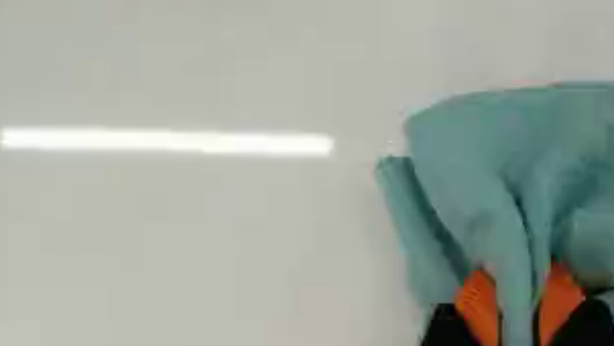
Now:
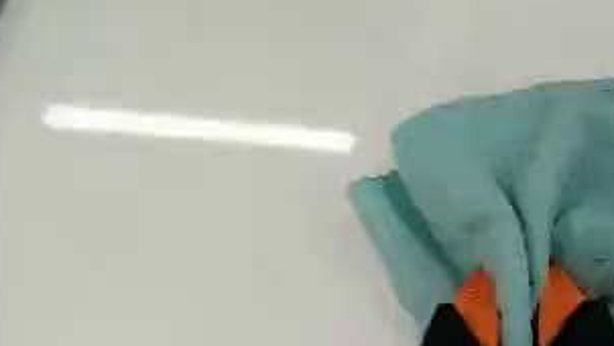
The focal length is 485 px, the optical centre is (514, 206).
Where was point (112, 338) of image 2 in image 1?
[33, 310]
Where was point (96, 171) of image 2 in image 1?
[14, 155]
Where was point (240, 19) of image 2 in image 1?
[149, 2]
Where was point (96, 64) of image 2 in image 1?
[13, 54]
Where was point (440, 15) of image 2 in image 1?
out of view
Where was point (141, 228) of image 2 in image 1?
[58, 205]
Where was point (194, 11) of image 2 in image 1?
out of view
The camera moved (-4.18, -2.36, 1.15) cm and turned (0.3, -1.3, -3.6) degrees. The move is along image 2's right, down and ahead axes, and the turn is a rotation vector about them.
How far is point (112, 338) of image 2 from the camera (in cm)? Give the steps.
In image 1: (33, 310)
Lens distortion: too large to triangulate
Depth by eye ≈ 21.5 cm
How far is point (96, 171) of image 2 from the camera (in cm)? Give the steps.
In image 1: (14, 155)
Lens distortion: too large to triangulate
Depth by eye ≈ 23.9 cm
